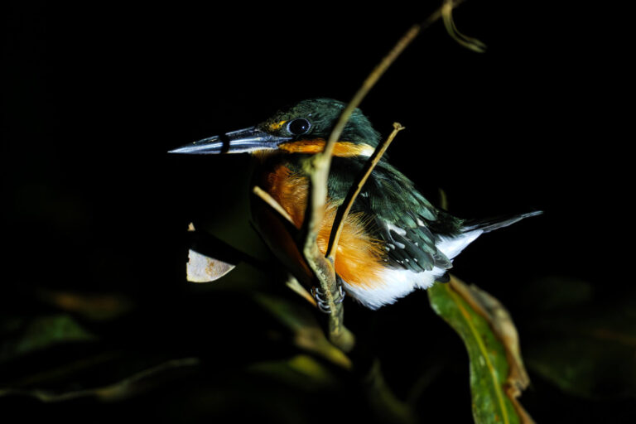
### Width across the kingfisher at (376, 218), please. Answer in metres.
About 0.049 m.

